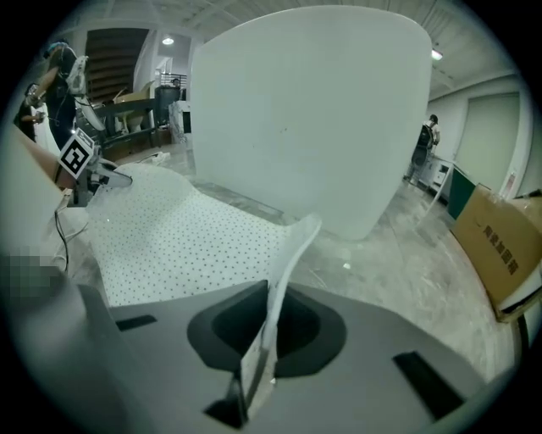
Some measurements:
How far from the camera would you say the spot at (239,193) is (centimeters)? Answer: 46.8 cm
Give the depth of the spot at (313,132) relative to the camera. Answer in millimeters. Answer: 240 mm
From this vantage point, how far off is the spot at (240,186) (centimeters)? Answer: 44.5 cm
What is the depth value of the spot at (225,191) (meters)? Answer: 0.488 m
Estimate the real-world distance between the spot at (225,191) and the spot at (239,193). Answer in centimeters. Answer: 6.8 cm
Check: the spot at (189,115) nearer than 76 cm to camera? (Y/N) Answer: N
